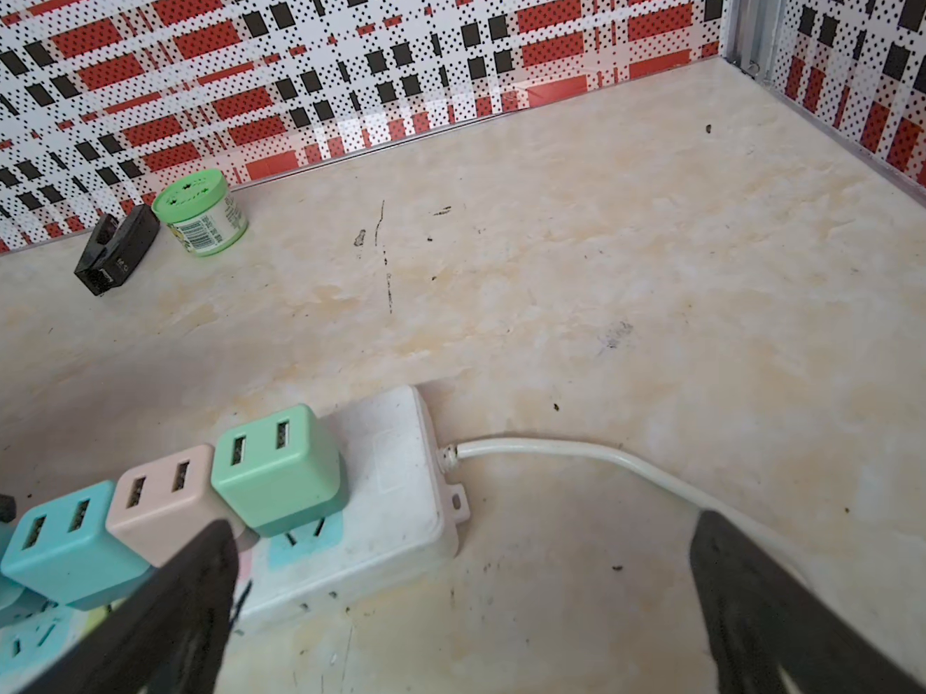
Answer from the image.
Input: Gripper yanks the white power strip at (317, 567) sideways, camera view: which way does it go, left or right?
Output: Right
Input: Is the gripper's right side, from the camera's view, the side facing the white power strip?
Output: No
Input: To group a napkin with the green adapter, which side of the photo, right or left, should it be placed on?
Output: Left
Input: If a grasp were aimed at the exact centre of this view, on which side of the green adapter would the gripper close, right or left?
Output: Right
